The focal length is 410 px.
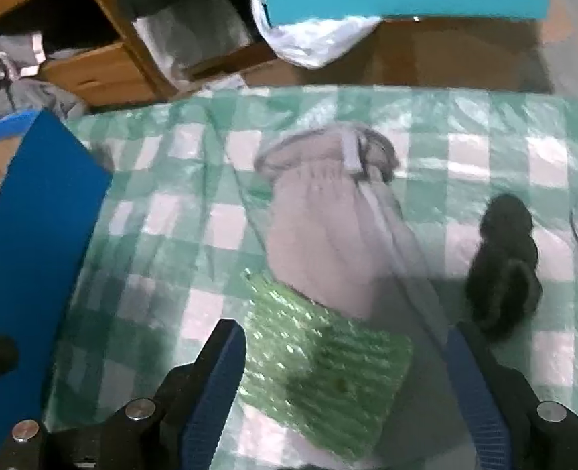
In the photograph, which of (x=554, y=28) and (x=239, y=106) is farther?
(x=554, y=28)

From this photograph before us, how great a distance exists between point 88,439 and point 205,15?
0.848m

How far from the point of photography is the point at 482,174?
266 millimetres

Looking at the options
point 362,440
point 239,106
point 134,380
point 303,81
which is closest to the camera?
point 362,440

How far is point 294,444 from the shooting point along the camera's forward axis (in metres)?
0.236

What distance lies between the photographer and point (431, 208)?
0.891 ft

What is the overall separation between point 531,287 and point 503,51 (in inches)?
16.39

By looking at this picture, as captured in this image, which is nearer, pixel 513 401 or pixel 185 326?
pixel 513 401

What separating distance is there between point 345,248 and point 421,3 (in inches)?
13.62

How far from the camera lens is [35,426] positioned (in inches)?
2.77

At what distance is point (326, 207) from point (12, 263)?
0.251 metres

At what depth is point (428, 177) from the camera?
279mm

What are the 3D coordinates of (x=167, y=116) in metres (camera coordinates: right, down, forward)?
(-0.120, -0.112, 0.378)

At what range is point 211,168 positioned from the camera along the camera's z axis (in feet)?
1.082

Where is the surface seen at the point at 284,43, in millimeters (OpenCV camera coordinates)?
(-10, -238, 480)

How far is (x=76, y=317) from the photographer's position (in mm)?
327

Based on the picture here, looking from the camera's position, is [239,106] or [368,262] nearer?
[368,262]

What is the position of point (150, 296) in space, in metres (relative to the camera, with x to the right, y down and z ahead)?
(-0.104, 0.045, 0.295)

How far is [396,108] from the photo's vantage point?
0.295 metres

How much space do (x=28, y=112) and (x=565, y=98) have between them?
44.4cm

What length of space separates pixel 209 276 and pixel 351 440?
0.507 ft

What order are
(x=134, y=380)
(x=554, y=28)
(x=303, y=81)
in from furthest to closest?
(x=303, y=81) → (x=554, y=28) → (x=134, y=380)

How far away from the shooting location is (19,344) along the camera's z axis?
11.06 inches
